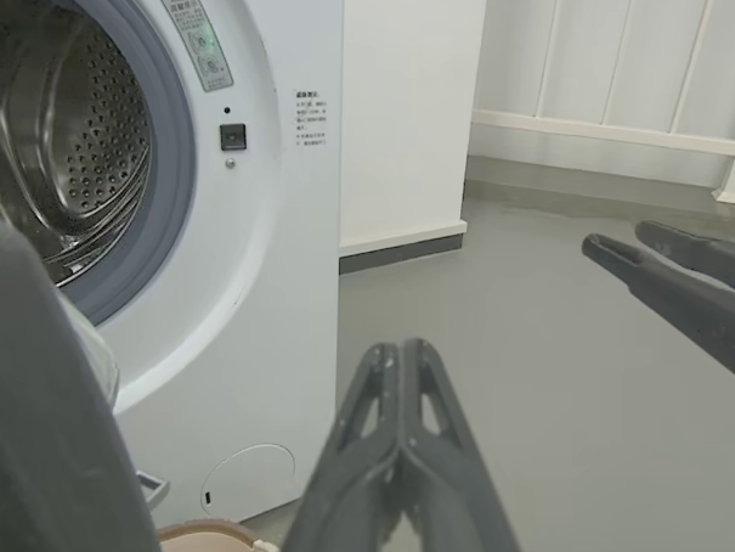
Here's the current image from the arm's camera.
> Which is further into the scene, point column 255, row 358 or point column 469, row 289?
Point column 469, row 289.
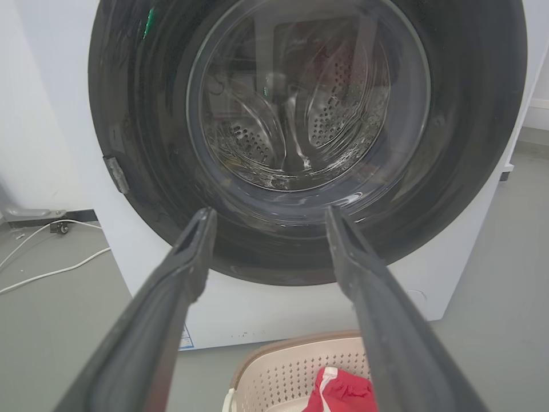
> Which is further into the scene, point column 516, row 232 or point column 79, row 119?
Point column 516, row 232.
